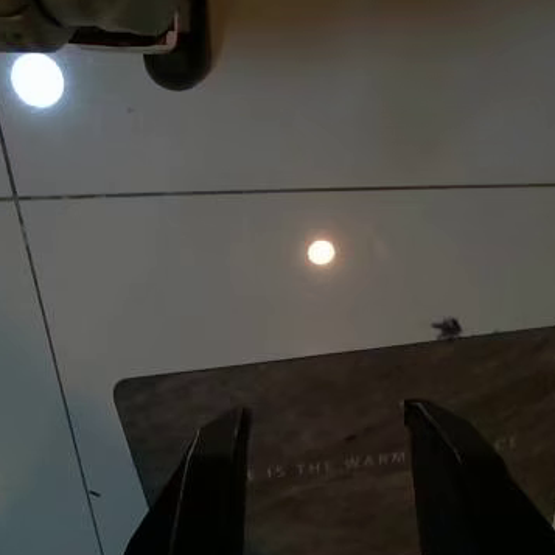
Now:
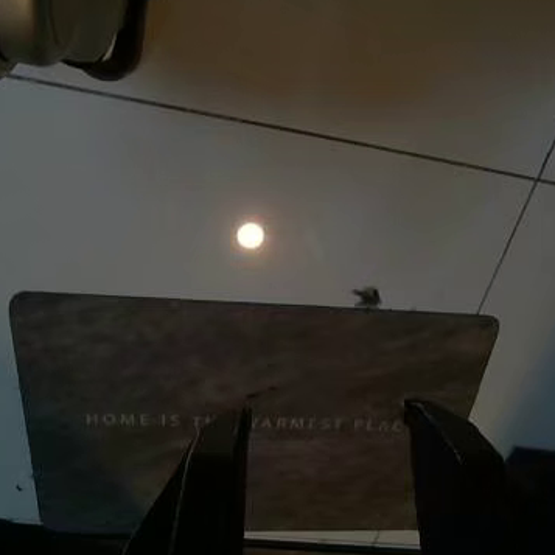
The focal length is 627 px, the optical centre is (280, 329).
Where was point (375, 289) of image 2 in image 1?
[454, 319]
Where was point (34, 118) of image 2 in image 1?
[109, 227]
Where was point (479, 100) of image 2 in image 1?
[528, 122]
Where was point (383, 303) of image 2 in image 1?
[464, 331]
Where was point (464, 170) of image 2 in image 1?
[524, 190]
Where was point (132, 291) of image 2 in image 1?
[221, 361]
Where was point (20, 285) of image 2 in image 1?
[121, 374]
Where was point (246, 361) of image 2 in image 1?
[339, 407]
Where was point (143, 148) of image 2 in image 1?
[209, 233]
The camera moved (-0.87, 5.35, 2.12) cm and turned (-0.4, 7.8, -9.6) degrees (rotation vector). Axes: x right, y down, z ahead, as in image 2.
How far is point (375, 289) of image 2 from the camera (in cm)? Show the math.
Same point in image 1: (454, 319)
Lens distortion: small
With the camera's turn undone = (454, 319) rotated by (0.4, -7.8, 9.6) degrees = (365, 336)
Disparity in y = 336 − 289 = 47 px
Pixels from centre = 336 − 329 = 7 px
Depth = (focal length × move down − pixels from centre × move ahead) / disparity = (627 × 5.35 − 7 × 2.12) / 47 = (3354.45 − 14.84) / 47 = 3339.61 / 47 = 71.1 cm
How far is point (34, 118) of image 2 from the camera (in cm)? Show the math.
Same point in image 1: (109, 227)
Lens distortion: small
With the camera's turn undone = (109, 227) rotated by (0.4, -7.8, 9.6) degrees = (34, 182)
Disparity in y = 182 − 118 = 64 px
Pixels from centre = 182 − 329 = -147 px
Depth = (focal length × move down − pixels from centre × move ahead) / disparity = (627 × 5.35 − (-147) × 2.12) / 64 = (3354.45 − (-311.64)) / 64 = 3666.09 / 64 = 57.3 cm
